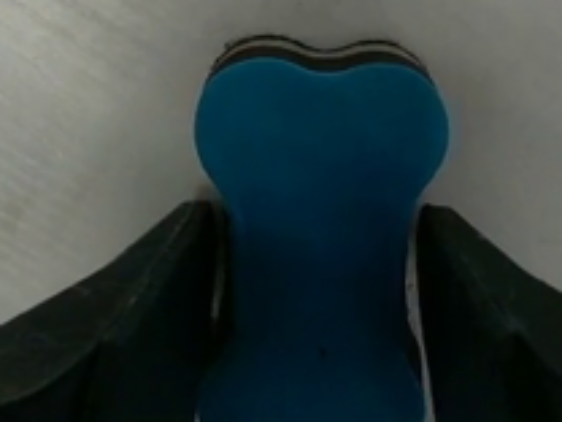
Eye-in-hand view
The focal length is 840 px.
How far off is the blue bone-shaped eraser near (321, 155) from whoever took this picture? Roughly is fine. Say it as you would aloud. five inches
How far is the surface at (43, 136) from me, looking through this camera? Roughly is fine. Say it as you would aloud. six inches
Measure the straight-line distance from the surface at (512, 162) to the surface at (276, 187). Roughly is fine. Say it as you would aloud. two inches
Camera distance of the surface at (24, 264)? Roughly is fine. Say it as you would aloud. six inches
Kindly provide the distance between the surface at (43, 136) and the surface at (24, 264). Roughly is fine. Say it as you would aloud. one inch
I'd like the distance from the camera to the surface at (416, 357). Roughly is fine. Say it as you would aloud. six inches
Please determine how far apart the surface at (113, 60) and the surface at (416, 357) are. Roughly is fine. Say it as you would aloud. three inches
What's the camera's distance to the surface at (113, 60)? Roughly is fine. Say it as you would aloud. six inches
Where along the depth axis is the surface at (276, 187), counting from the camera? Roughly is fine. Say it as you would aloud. five inches
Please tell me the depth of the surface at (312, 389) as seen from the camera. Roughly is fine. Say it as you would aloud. six inches
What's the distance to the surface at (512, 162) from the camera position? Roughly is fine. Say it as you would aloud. six inches
